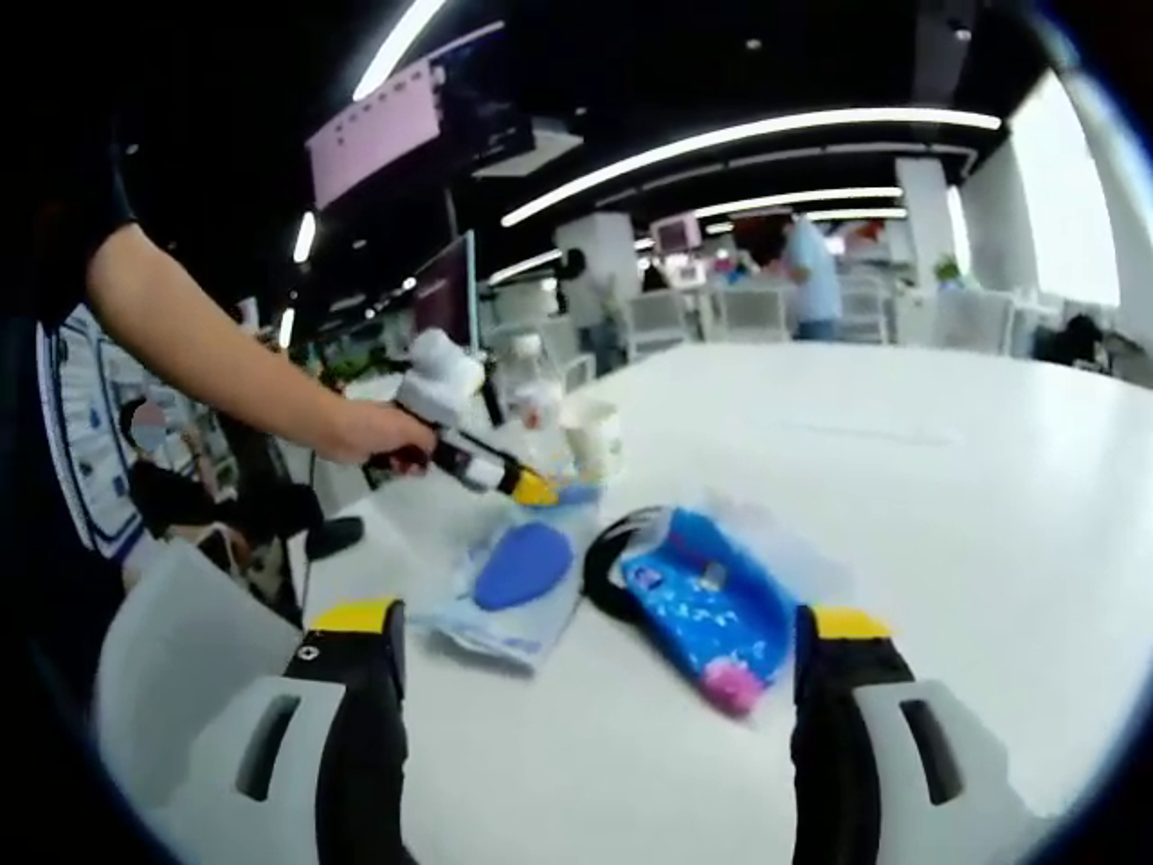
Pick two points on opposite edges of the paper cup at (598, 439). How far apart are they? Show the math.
Physical span ≈ 5.6 cm
Edges: (567, 441), (619, 438)
Span in the image = √((619 − 567)² + (441 − 438)²) = 52 px
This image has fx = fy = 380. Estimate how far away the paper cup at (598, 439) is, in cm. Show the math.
Depth = focal length × physical span ÷ span in the image = 380 × 5.6 ÷ 52 = 40.9 cm
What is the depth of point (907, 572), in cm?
19.8
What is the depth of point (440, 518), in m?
0.441
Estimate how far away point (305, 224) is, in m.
2.579
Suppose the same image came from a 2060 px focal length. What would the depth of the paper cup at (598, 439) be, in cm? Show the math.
Depth = focal length × physical span ÷ span in the image = 2060 × 5.6 ÷ 52 = 221.8 cm
